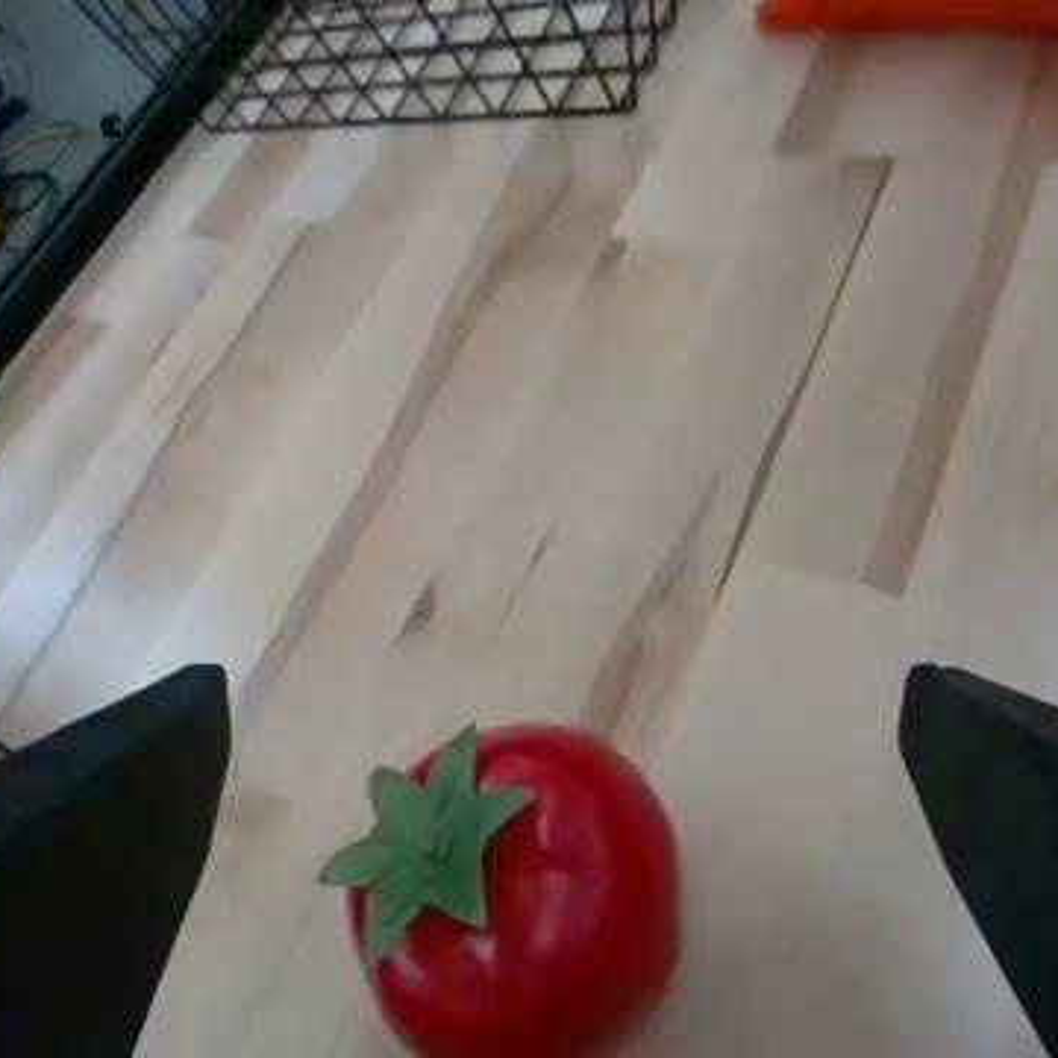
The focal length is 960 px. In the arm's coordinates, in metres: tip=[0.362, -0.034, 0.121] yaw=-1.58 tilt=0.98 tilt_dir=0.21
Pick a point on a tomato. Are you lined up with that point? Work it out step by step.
Tomato: at (521, 880)
Where the gripper would land if lowered straight down: (722, 935)
Offset right in the image ≈ -0.028 m
Offset up in the image ≈ -0.001 m
Image right, in the arm's axes = (cos(yaw), sin(yaw)) = (cos(-1.58), sin(-1.58)) = (-0.009, -1.000)
Image up, in the arm's axes = (-sin(yaw), cos(yaw)) = (1.000, -0.009)
Move = offset right × image right + offset up × image up = -0.028 × (-0.009, -1.000) + (-0.001) × (1.000, -0.009) = (-0.001, 0.028) m
New position = tip + move = (0.362, -0.034) + (-0.001, 0.028) = (0.361, -0.006) m
Distance to move = √((-0.001)² + 0.028²) = 0.028 m
Lined up (within 0.02 m)? 0.028 ≥ 0.02, so no
